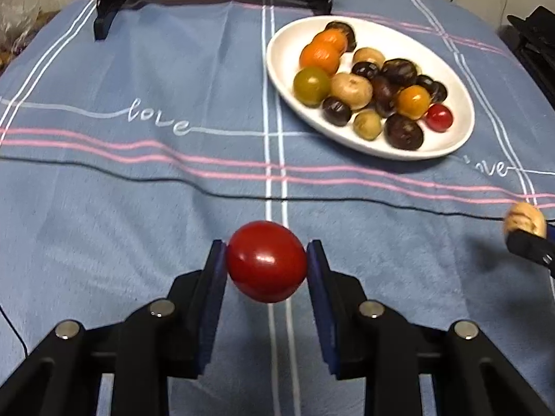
Question: Determine the physical width of the red cherry tomato located at (266, 258). In cm, please.
Answer: Approximately 3.1 centimeters.

Question: Of the cloth located at (145, 143) and the red cherry tomato located at (266, 258), which one is farther from the camera?
Answer: The cloth.

Question: What distance separates the cloth located at (145, 143) from the red cherry tomato located at (266, 258)? In cm, please.
Answer: Approximately 20.7 centimeters.

Question: Straight-line distance, the pale tan round fruit located at (350, 89) to the round white ceramic plate located at (286, 44)? In cm, please.
Answer: Approximately 11.0 centimeters.

